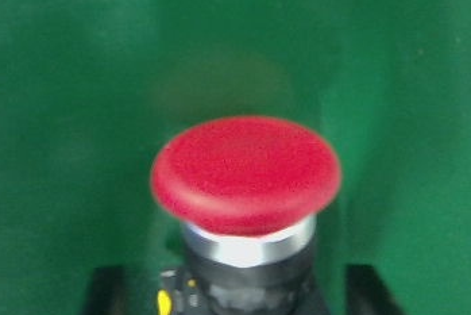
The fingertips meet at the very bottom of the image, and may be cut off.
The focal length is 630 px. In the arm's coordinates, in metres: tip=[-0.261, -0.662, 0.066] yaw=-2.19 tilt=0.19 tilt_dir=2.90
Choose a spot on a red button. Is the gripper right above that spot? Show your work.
Red button: pixel (247, 175)
Going straight down, the gripper lands at: (231, 300)
Error right in the image ≈ 0.000 m
Error up in the image ≈ 0.044 m
Image right, in the arm's axes = (cos(yaw), sin(yaw)) = (cos(-2.19), sin(-2.19)) = (-0.580, -0.814)
Image up, in the arm's axes = (-sin(yaw), cos(yaw)) = (0.814, -0.580)
Move = error right × image right + error up × image up = 0.000 × (-0.580, -0.814) + 0.044 × (0.814, -0.580) = (0.036, -0.026) m
Target = tip + move = (-0.261, -0.662) + (0.036, -0.026) = (-0.225, -0.688) m
Distance to move = √(0.036² + (-0.026)²) = 0.044 m
Lined up (within 0.02 m)? 0.044 ≥ 0.02, so no
